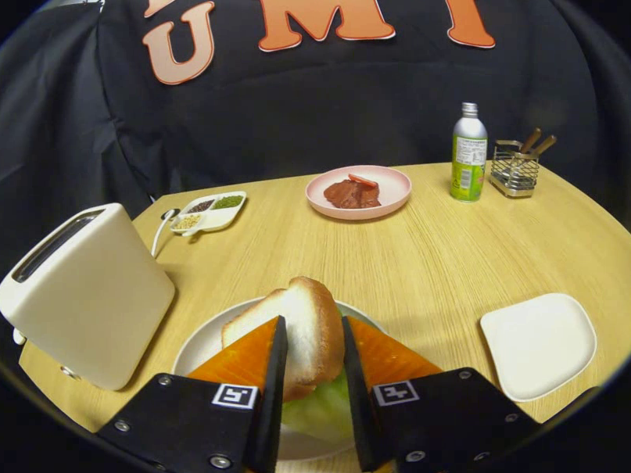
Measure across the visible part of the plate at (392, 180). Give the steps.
True span: about 21.1 cm
Edge pixels: (306, 192), (410, 192)
Span in the image = 410 - 306 = 104 px
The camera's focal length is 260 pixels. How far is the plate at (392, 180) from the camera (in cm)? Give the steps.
Distance = focal length * true span / span in the image = 260 * 21.1 / 104 = 52.8 cm
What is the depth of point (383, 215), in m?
0.431
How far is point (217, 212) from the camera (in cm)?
51.8
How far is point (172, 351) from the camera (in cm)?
22.2
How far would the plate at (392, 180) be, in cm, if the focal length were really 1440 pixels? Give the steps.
Distance = focal length * true span / span in the image = 1440 * 21.1 / 104 = 292.2 cm
